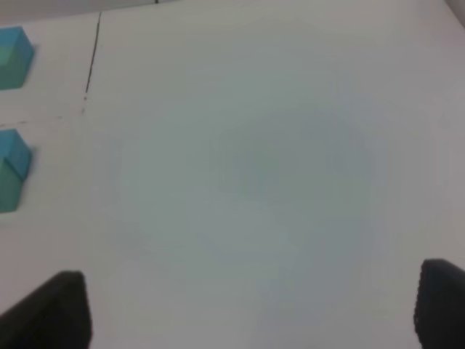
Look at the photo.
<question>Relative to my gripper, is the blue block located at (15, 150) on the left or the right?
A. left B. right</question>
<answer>A</answer>
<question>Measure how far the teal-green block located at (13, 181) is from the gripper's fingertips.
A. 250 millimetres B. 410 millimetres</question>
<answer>B</answer>
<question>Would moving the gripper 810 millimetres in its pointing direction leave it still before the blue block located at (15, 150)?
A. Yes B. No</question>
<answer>B</answer>
